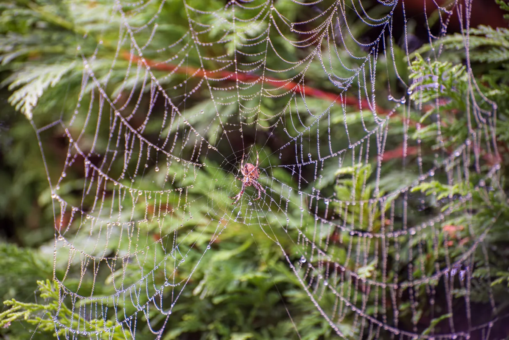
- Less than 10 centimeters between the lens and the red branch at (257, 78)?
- no
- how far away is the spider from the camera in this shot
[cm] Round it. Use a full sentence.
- In this image, the depth of the spider is roughly 30 centimeters.
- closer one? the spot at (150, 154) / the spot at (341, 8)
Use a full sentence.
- In this photo, of the spot at (150, 154) and the spot at (341, 8), the one closer to the camera is the spot at (341, 8).
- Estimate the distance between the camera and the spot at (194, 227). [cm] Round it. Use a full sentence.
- The depth at the spot at (194, 227) is 28 centimeters.
